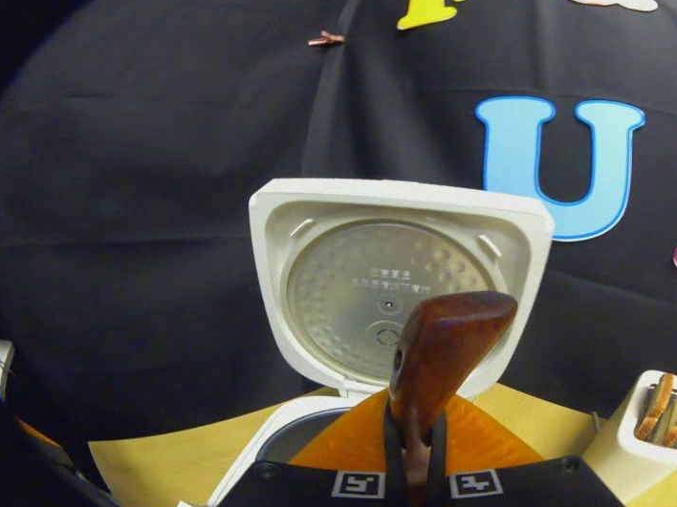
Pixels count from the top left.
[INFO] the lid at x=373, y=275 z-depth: 245 mm
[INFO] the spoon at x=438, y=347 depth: 78 mm
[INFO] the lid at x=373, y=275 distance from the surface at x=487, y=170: 389 mm
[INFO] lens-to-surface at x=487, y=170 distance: 485 mm
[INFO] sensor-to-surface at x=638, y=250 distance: 304 mm
